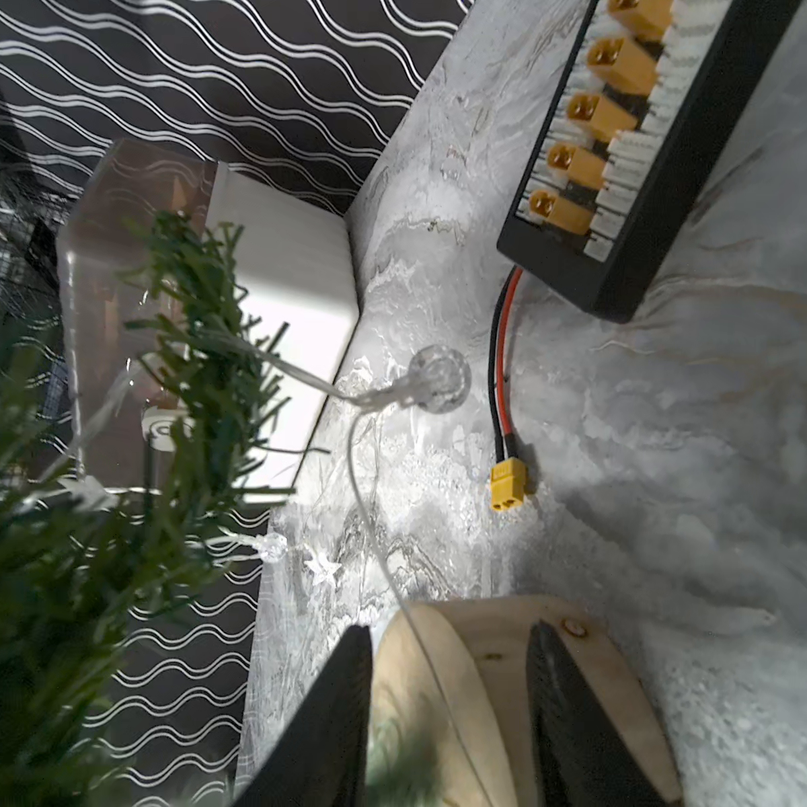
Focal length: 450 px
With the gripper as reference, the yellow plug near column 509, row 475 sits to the right.
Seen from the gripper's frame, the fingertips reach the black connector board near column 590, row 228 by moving 4.1 centimetres right, 6.8 centimetres up and 8.9 centimetres forward.
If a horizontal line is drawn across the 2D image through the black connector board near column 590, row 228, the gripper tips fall below it.
